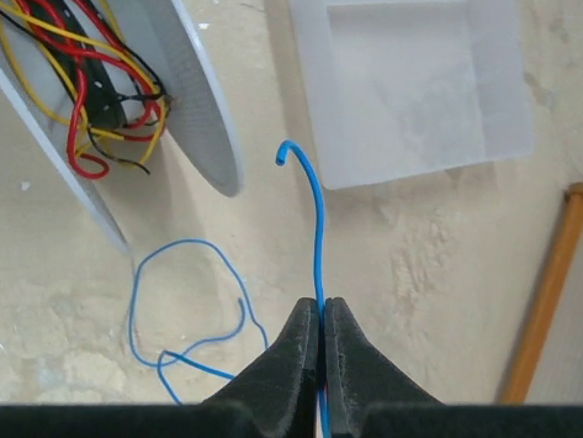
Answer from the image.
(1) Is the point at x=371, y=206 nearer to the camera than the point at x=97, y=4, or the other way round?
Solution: The point at x=97, y=4, it seems.
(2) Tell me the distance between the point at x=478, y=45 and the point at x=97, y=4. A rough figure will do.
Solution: Looks like 14 inches.
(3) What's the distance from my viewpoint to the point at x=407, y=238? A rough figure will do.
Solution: I'd say 18 inches.
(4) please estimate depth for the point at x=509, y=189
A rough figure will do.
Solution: Approximately 20 inches.
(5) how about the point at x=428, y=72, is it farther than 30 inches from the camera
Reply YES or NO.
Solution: NO
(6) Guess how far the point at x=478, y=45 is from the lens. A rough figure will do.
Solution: Its depth is about 19 inches.
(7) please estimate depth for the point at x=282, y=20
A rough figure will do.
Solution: The camera is 17 inches from the point at x=282, y=20.
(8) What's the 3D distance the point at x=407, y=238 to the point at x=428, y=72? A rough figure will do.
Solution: I get 6 inches.
